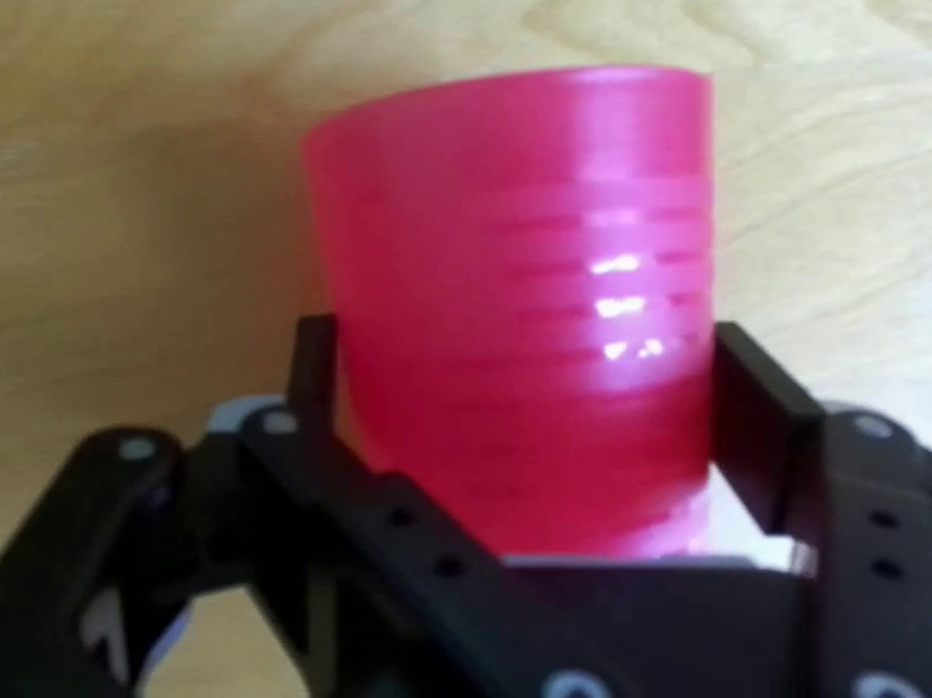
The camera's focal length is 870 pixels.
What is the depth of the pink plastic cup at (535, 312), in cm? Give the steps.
True span ≈ 6.3 cm
Endpoints: (334, 312), (710, 312)
Span in the image = 710 − 334 = 376 px
Distance = focal length × true span / span in the image = 870 × 6.3 / 376 = 14.6 cm
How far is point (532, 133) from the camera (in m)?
0.130
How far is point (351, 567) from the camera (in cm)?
9.0
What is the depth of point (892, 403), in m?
0.205
